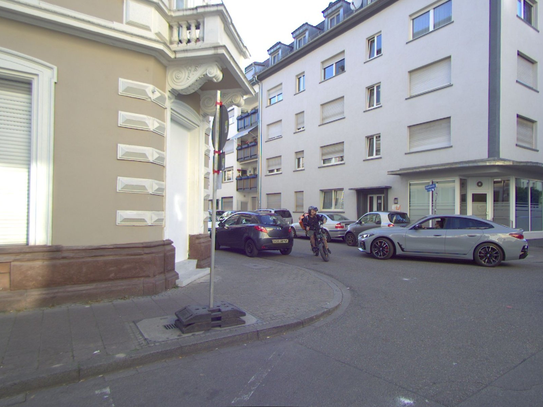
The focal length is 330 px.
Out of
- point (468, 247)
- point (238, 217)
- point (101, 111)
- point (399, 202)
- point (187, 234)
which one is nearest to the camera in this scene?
point (101, 111)

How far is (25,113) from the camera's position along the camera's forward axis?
510 cm

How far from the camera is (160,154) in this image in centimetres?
617

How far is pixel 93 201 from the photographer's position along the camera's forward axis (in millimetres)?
5408

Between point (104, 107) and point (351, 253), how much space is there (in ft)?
28.3

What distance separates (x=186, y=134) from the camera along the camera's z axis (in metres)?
7.92

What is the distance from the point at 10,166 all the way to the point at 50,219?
97cm

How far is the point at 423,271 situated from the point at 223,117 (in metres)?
6.53

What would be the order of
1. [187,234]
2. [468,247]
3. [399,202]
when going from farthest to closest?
[399,202] → [468,247] → [187,234]

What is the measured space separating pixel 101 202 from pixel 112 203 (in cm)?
16

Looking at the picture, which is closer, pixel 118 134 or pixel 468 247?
pixel 118 134

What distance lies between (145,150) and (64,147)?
1.21m

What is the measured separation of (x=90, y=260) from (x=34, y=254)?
2.45 feet

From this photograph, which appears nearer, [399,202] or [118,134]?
[118,134]

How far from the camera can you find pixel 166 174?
704 centimetres

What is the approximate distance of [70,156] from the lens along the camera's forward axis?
5.22 meters

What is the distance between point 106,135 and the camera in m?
5.53

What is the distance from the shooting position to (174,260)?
738 cm

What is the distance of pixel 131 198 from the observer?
18.9 feet

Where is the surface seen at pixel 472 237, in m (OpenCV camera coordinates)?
(5.81, 0.96, 9.79)

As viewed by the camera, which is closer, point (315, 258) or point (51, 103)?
point (51, 103)

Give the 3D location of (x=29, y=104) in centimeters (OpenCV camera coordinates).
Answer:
(-363, -143, 496)

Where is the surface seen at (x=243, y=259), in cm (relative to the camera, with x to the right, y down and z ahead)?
(-85, 162, 1005)
